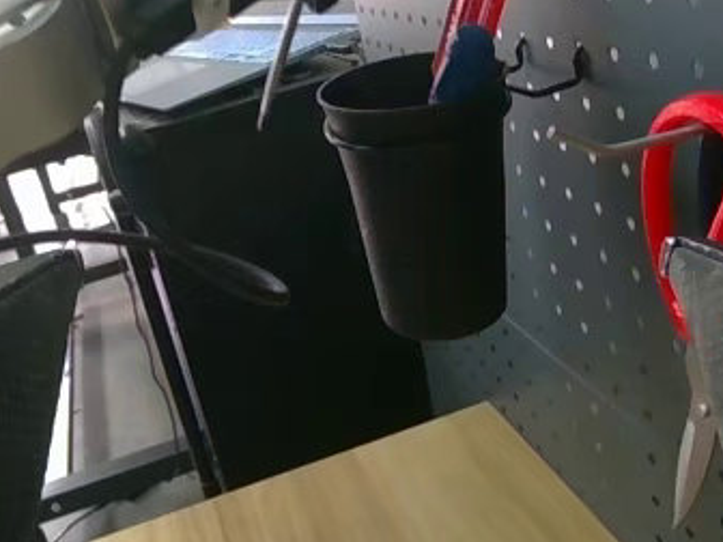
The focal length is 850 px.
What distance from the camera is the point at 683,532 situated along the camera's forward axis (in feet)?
1.325

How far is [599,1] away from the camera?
0.324 meters

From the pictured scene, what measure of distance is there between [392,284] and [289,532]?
0.700 feet

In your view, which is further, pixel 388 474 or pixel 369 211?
pixel 388 474

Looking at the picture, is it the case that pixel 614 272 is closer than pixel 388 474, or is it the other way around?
pixel 614 272

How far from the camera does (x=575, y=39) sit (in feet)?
1.142

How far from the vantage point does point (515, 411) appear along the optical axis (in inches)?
22.49

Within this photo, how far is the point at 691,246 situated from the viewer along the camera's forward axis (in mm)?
107

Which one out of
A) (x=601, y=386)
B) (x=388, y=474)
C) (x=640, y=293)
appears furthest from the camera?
(x=388, y=474)

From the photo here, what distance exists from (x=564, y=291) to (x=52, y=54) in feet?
0.941

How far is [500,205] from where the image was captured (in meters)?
0.381

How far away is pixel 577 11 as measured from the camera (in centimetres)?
34.0

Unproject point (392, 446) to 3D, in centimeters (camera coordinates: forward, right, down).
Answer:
(59.1, 2.0, 11.8)

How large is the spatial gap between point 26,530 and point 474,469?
49.0 centimetres

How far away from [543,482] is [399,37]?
295mm

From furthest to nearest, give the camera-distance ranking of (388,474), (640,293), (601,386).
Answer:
(388,474) → (601,386) → (640,293)

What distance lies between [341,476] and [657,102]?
1.148 feet

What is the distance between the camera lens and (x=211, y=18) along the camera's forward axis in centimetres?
27.3

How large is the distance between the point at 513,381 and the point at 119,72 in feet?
1.214

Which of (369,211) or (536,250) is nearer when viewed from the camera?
(369,211)

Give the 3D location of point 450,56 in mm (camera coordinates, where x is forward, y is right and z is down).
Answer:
(345, 36, -88)

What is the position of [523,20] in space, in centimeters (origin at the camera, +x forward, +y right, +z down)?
(38.2, 7.3, -11.3)

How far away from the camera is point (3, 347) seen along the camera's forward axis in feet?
0.260
